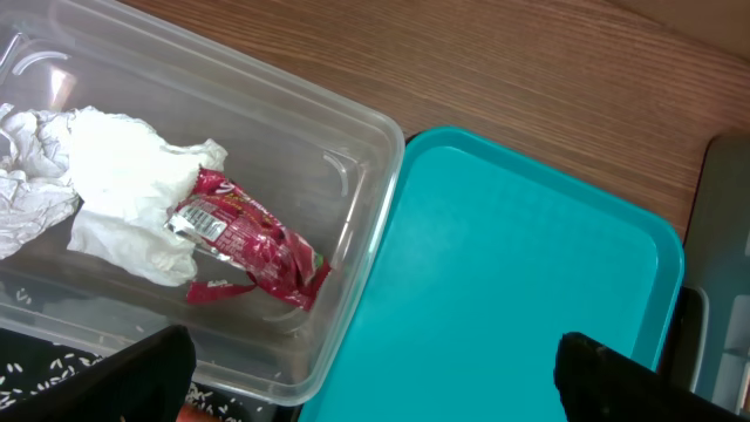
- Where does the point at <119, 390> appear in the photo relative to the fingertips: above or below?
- In the photo, the point at <119, 390> is below the fingertips.
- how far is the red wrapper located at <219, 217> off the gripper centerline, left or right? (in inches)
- About 4.0 in to the left, I think.
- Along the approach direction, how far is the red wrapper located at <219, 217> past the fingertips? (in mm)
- 152 mm in the pointing direction.
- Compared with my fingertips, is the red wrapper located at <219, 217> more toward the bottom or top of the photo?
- The red wrapper located at <219, 217> is closer to the top edge than the fingertips.
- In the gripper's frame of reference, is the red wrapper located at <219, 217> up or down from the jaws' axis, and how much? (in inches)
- Go 1.6 in down.
